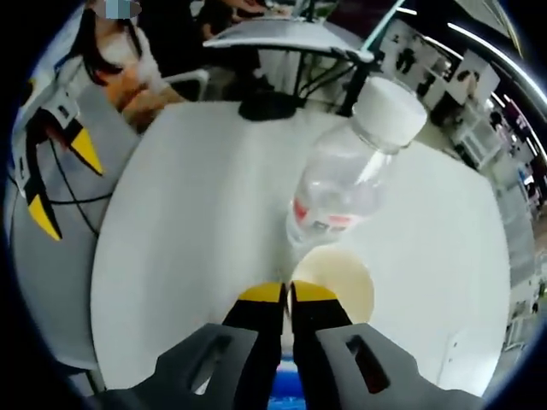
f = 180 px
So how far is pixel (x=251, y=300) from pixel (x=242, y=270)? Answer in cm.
around 10.5 cm
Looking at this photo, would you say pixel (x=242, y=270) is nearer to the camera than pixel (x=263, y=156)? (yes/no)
yes
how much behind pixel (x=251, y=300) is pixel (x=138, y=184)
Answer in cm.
around 12.7 cm
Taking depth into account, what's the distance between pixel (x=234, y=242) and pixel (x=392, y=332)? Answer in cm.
around 23.3 cm
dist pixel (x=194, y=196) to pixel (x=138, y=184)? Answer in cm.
around 10.5 cm
